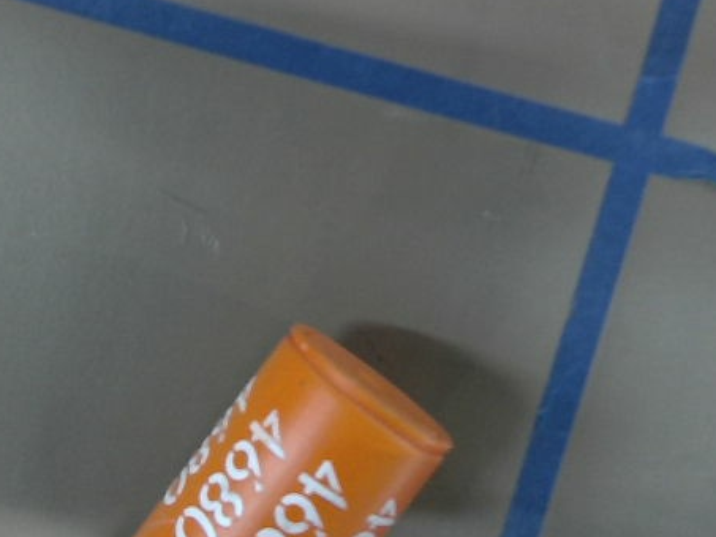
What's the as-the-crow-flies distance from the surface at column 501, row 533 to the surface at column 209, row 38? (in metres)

0.152

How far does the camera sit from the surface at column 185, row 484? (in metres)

0.163

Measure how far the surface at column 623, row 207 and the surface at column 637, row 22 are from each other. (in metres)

0.047

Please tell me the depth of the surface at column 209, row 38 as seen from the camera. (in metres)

0.191

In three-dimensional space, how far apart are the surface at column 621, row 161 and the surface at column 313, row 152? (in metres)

0.080

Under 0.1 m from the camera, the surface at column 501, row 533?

No.

